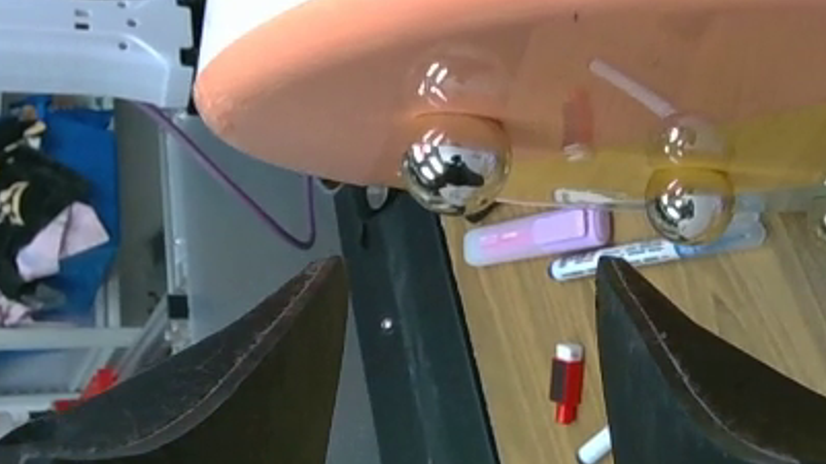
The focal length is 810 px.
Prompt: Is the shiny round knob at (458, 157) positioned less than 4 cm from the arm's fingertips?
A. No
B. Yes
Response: B.

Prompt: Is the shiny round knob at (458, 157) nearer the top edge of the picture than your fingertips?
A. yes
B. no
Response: A.

